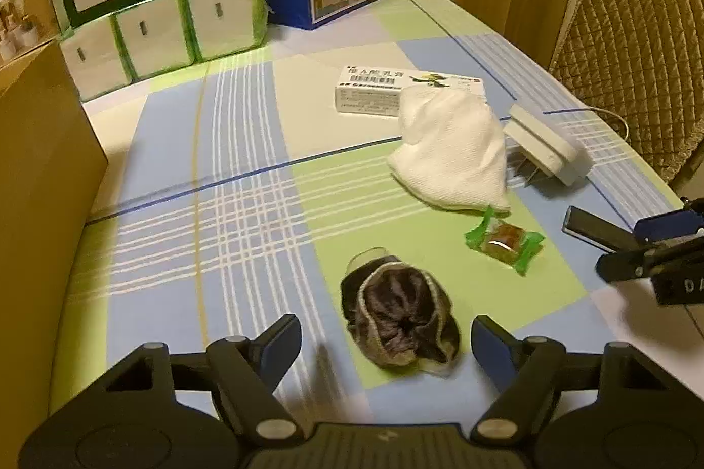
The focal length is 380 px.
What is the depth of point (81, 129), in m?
0.221
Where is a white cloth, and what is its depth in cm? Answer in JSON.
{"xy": [451, 152], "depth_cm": 24.2}
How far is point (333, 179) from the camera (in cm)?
26.8
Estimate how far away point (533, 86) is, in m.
0.368
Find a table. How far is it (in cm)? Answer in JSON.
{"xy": [220, 212], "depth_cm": 24.5}
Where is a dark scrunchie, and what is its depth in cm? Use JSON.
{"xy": [400, 318], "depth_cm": 15.5}
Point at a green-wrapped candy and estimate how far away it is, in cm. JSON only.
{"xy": [504, 240], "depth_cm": 22.2}
